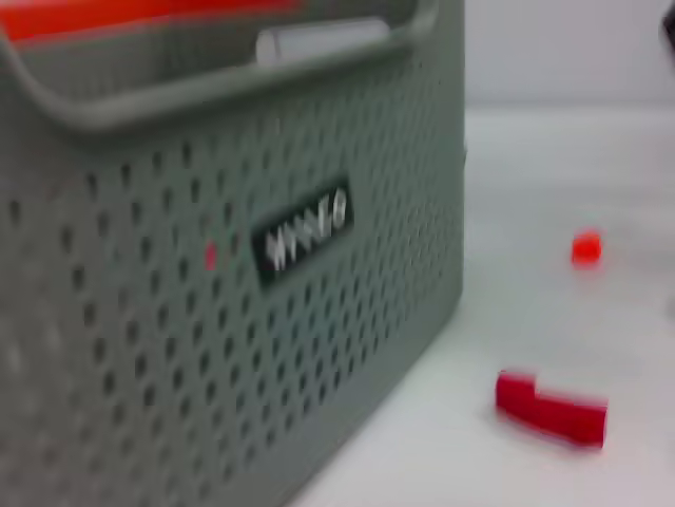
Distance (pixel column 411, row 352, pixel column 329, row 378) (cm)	7.5
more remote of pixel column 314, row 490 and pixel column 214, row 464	pixel column 314, row 490
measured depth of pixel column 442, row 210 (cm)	32.9
